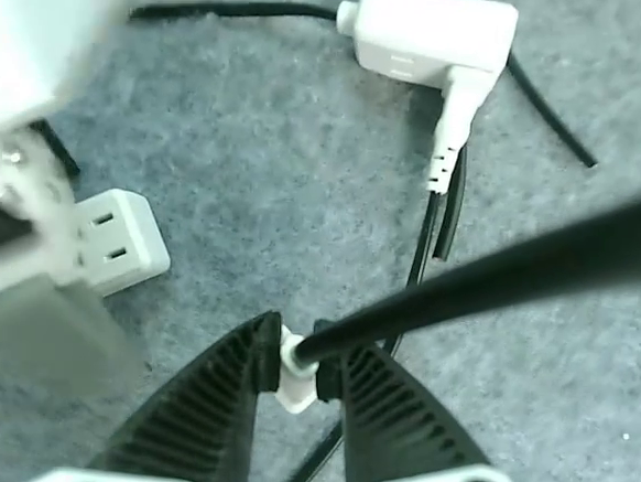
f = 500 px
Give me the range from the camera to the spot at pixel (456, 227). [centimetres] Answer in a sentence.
From where the picture was taken, the spot at pixel (456, 227) is about 17.6 centimetres away.

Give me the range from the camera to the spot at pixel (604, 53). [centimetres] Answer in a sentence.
From where the picture was taken, the spot at pixel (604, 53) is about 17.9 centimetres away.

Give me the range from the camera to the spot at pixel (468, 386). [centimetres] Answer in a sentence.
From where the picture was taken, the spot at pixel (468, 386) is about 17.3 centimetres away.

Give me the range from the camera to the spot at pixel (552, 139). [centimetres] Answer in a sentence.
From where the picture was taken, the spot at pixel (552, 139) is about 17.7 centimetres away.

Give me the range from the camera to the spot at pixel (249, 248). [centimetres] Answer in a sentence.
From where the picture was taken, the spot at pixel (249, 248) is about 17.6 centimetres away.

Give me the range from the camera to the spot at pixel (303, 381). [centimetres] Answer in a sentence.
From where the picture was taken, the spot at pixel (303, 381) is about 12.2 centimetres away.

